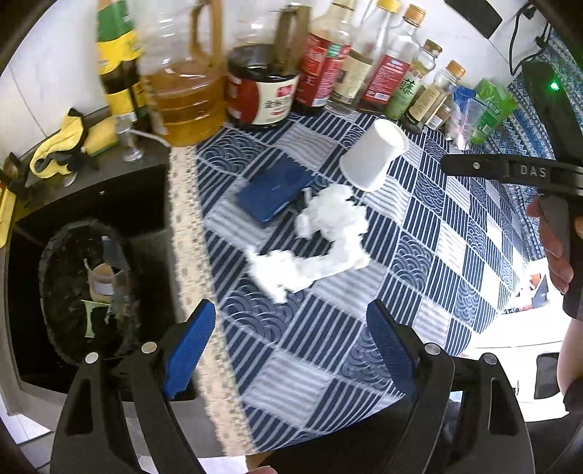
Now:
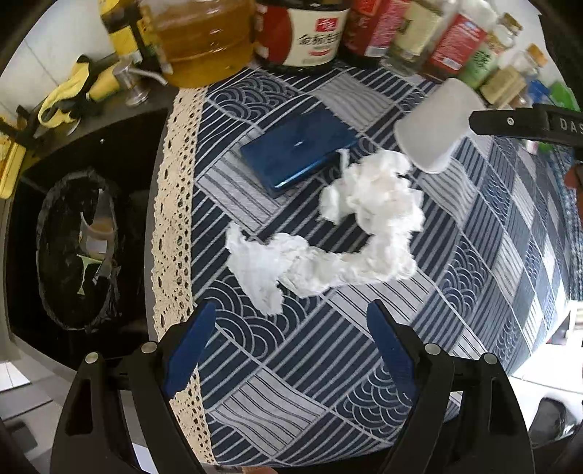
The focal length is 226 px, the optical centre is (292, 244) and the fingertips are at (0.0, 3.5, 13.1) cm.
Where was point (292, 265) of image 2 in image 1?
[285, 270]
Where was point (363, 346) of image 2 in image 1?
[345, 321]
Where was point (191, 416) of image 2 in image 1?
[227, 407]
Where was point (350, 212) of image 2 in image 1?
[317, 229]
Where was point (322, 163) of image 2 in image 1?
[293, 200]
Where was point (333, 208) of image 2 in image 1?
[305, 229]
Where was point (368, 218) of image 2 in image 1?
[330, 231]
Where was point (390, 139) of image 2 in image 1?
[337, 172]
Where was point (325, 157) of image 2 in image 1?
[294, 195]
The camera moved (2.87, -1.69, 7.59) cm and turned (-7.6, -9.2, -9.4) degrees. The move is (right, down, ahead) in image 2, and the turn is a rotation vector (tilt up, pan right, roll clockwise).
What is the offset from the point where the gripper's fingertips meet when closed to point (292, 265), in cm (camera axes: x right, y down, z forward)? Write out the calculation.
Same point in image 1: (285, 270)
Lens distortion: small
Corrected for the turn = (285, 270) rotated by (7.6, 9.2, 9.4) degrees = (320, 242)
Shift in x = 320 − 292 = 28 px
Pixels from centre = 320 − 292 = 28 px
Depth = (focal length × move right − pixels from centre × move ahead) / shift = (226 × 2.87 − 28 × 7.59) / 28 = (648.62 − 212.52) / 28 = 436.1 / 28 = 15.6 cm
Right of the camera = (x − centre x) × depth / focal length = (292 − 292) × 15.6 / 226 = 0.0 cm
Down from the camera = (y − centre y) × depth / focal length = (265 − 244) × 15.6 / 226 = 1.4 cm
Offset = (right, down, depth) − fingertips = (0.0, 1.4, 15.6) − (0.0, 3.5, 13.1) = (0.0, -2.1, 2.5) cm
Between the fingers? no
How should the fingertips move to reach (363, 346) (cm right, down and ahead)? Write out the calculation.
Same point in image 1: (345, 321)
Lens distortion: too large to triangulate
Estimated depth ≈ 16.6 cm
Right of the camera ≈ 5.9 cm
Down from the camera ≈ 8.5 cm
Offset = (right, down, depth) − fingertips = (5.9, 8.5, 16.6) − (0.0, 3.5, 13.1) = (5.9, 5.0, 3.5) cm
Between the fingers? no
